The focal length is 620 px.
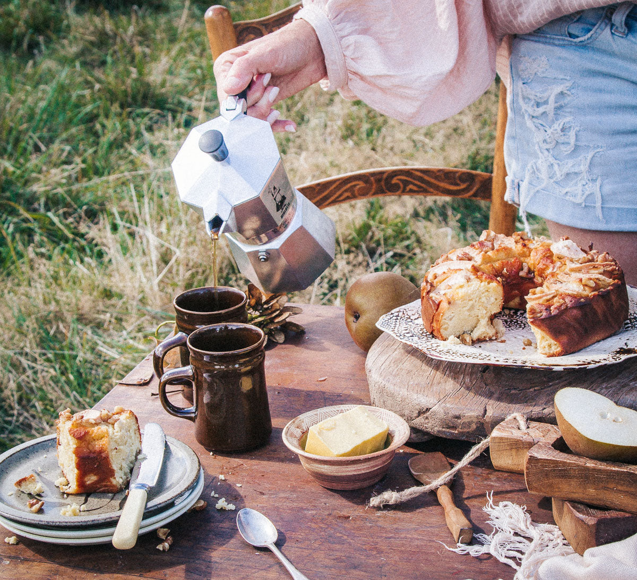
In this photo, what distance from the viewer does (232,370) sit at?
804 millimetres

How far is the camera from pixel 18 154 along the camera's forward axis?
292 centimetres

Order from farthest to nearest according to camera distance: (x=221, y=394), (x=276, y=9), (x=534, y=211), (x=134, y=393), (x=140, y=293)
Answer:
(x=276, y=9) > (x=140, y=293) > (x=534, y=211) > (x=134, y=393) > (x=221, y=394)

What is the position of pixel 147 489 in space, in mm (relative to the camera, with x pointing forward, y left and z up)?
(702, 195, -226)

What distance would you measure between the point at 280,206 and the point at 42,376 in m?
1.45

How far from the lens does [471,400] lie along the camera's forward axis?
2.79ft

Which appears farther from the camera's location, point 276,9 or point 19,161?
point 276,9

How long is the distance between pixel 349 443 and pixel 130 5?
4.13 m

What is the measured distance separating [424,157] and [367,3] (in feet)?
6.32

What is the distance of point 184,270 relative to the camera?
240 centimetres

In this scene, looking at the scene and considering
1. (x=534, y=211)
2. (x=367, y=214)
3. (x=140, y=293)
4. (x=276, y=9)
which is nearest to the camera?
(x=534, y=211)

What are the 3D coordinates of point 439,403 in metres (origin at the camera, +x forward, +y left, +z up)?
(0.85, -0.17, -0.15)

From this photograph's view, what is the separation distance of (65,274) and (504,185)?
5.81ft

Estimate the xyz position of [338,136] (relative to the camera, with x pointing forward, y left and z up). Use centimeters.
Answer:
(316, -10, 79)

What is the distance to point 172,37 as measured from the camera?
379cm

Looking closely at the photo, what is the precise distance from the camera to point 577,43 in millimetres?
1161

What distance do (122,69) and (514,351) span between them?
3024 millimetres

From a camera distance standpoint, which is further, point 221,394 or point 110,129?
point 110,129

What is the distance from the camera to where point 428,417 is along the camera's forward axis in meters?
0.85

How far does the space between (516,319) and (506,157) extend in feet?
1.58

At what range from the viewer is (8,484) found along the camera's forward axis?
2.40 ft

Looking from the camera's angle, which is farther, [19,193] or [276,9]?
[276,9]

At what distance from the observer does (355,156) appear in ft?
9.65
